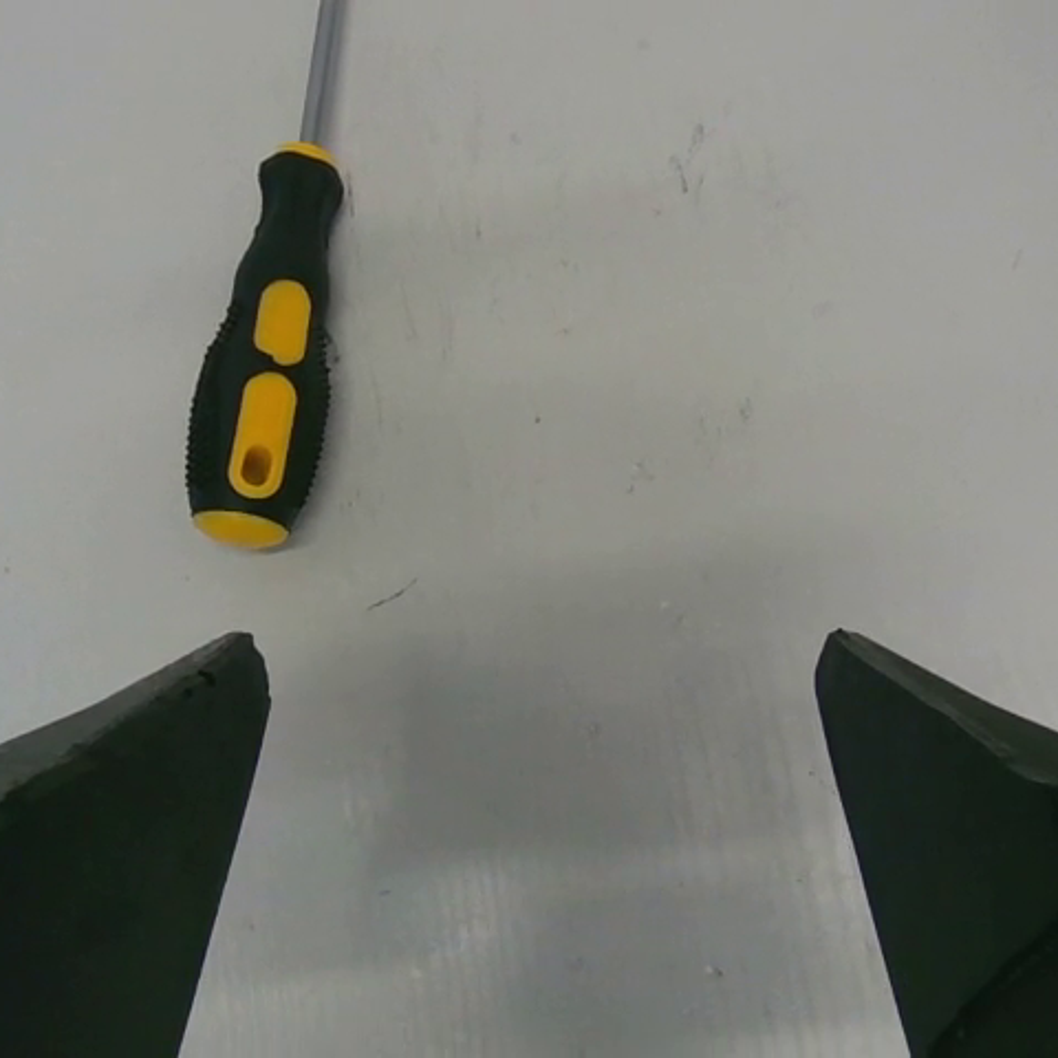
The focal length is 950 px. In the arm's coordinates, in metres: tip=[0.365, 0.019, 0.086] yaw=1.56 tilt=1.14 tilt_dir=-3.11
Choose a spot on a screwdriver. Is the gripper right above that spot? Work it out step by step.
Screwdriver: at (261, 391)
Where the gripper would land: (574, 694)
Gap right in the picture ≈ -0.068 m
Gap up in the picture ≈ 0.064 m
Picture right, in the arm's axes = (cos(yaw), sin(yaw)) = (cos(1.56), sin(1.56)) = (0.011, 1.000)
Picture up, in the arm's axes = (-sin(yaw), cos(yaw)) = (-1.000, 0.011)
Move = gap right × picture right + gap up × picture up = -0.068 × (0.011, 1.000) + 0.064 × (-1.000, 0.011) = (-0.065, -0.067) m
Target = tip + move = (0.365, 0.019) + (-0.065, -0.067) = (0.300, -0.048) m
Length of the move = √((-0.065)² + (-0.067)²) = 0.093 m
Lined up (within 0.02 m)? 0.093 ≥ 0.02, so no
